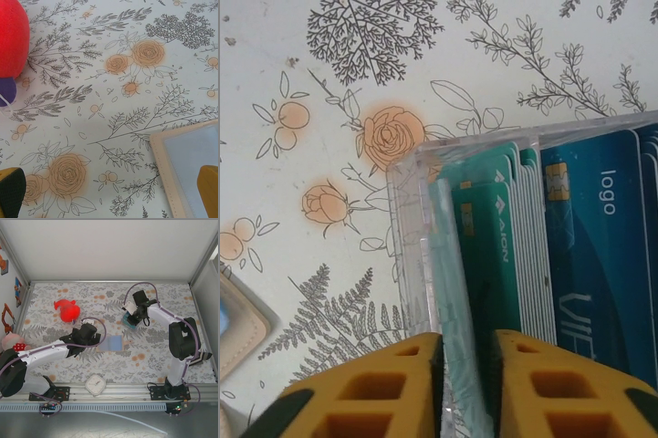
Q1. From the jaws, how far left or right is the cards located at column 592, row 256?
(A) 3cm to the left
(B) 3cm to the right
A1. B

Q2. wrist cam: the cards located at column 592, row 256 above or below the jaws' center line, how far
Use cm.
A2. 2cm up.

